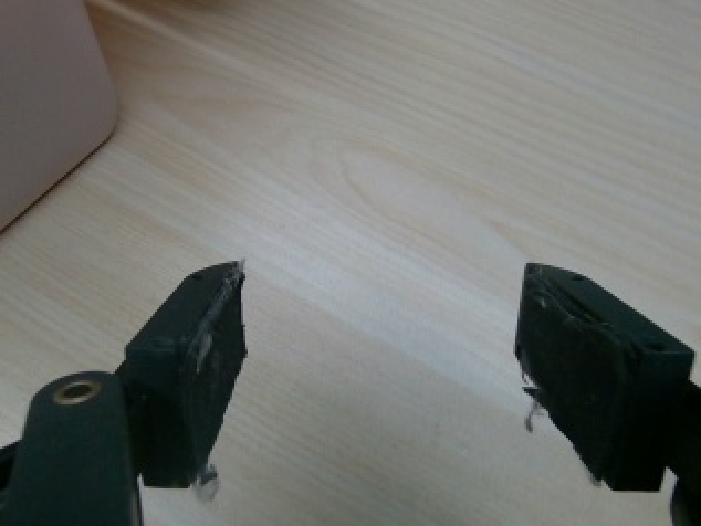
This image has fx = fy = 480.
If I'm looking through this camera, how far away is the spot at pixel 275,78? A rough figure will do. Approximately 0.23 m
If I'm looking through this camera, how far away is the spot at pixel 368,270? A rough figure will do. Approximately 0.18 m
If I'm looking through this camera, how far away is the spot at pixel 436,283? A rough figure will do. Approximately 0.18 m
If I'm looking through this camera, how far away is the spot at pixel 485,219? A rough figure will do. Approximately 0.20 m
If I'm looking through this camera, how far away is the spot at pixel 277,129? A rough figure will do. Approximately 0.21 m
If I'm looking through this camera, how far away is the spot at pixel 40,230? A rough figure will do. Approximately 0.17 m
